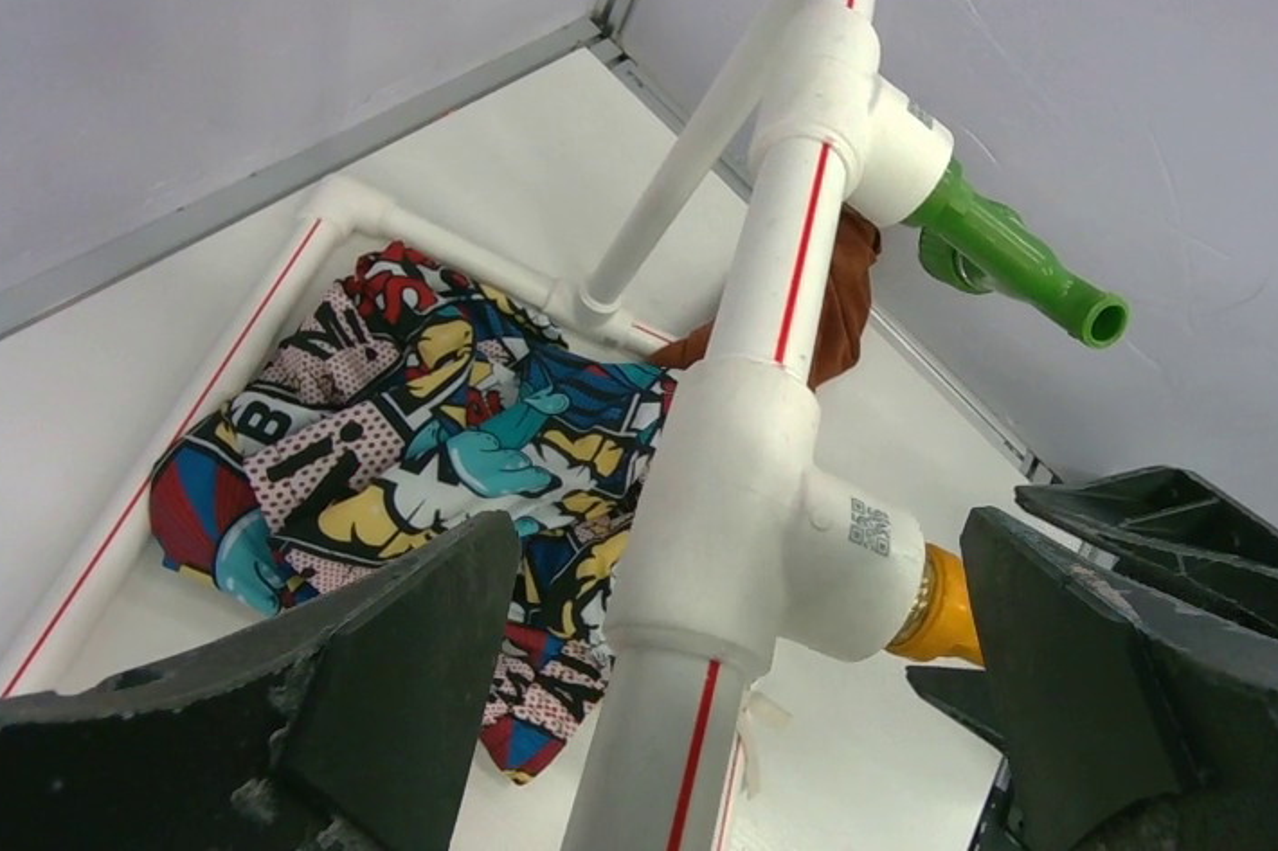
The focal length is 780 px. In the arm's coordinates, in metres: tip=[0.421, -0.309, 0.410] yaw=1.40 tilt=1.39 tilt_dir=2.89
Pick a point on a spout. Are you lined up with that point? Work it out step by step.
Spout: at (981, 256)
Spot straight below the gripper: (736, 518)
Error right in the image ~ 0.107 m
Error up in the image ~ 0.124 m
Image right, in the arm's axes = (cos(yaw), sin(yaw)) = (cos(1.40), sin(1.40)) = (0.170, 0.985)
Image up, in the arm's axes = (-sin(yaw), cos(yaw)) = (-0.985, 0.170)
Move = error right * image right + error up * image up = 0.107 * (0.170, 0.985) + 0.124 * (-0.985, 0.170) = (-0.104, 0.126) m
Target = tip + move = (0.421, -0.309) + (-0.104, 0.126) = (0.317, -0.183) m
Distance to move = sqrt((-0.104)**2 + 0.126**2) = 0.163 m
Lined up (within 0.02 m)? 0.163 >= 0.02, so no
